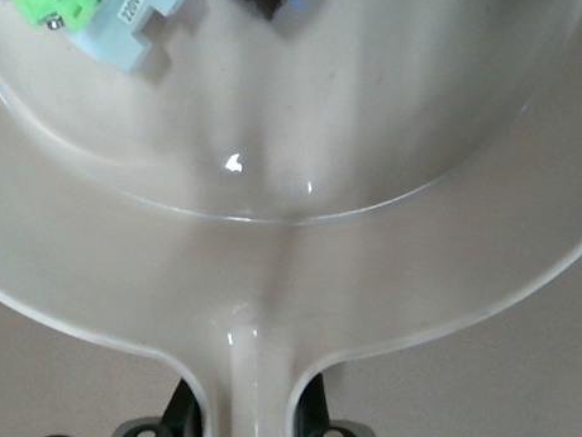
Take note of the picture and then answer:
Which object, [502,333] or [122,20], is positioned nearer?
[122,20]

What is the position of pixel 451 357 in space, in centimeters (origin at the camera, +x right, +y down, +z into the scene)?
(7.0, 6.1, 21.5)

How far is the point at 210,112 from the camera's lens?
0.178 metres

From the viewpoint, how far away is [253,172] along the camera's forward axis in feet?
0.615

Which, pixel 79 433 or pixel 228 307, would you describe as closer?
pixel 228 307

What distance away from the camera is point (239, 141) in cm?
18.3

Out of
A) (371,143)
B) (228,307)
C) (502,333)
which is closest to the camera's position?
(228,307)

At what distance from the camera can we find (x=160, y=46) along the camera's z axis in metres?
0.169

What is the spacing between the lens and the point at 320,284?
0.542 feet

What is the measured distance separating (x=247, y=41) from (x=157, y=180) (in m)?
0.062

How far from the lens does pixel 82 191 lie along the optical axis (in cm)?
17.9

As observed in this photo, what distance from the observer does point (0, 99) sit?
17.0cm

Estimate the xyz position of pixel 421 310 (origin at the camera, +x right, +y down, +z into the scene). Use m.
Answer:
(0.038, 0.027, 0.143)

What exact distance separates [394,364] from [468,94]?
11.8 centimetres

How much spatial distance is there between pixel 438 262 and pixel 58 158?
13.9cm

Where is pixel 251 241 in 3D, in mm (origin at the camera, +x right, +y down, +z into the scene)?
(-15, 9, 186)

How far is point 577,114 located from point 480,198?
0.037m

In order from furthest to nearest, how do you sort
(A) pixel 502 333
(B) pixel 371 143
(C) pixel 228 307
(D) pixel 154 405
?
1. (D) pixel 154 405
2. (A) pixel 502 333
3. (B) pixel 371 143
4. (C) pixel 228 307

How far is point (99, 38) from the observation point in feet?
0.517

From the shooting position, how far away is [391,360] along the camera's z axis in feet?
0.713

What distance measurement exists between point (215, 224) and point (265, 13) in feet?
0.257

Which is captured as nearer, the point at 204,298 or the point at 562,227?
the point at 562,227

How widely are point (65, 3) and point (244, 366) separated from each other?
0.122 m
